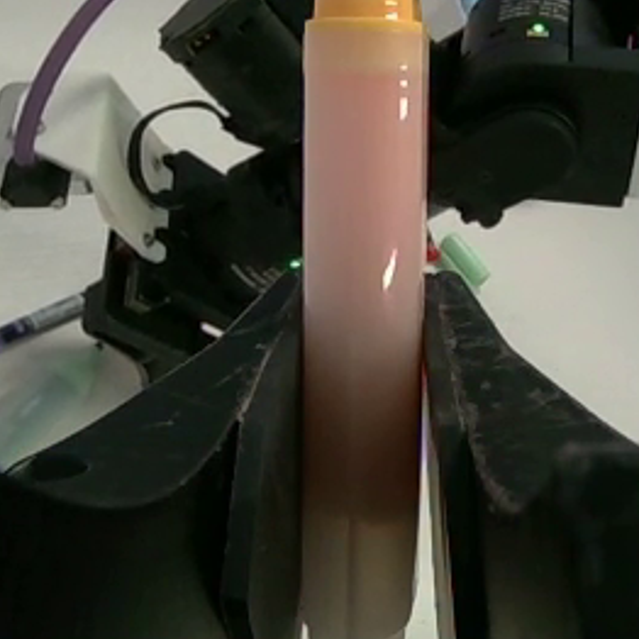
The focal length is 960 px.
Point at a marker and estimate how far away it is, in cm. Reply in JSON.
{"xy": [367, 47], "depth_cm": 10.9}
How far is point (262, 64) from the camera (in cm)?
33.0
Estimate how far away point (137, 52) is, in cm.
63.1
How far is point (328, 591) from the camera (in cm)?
10.1
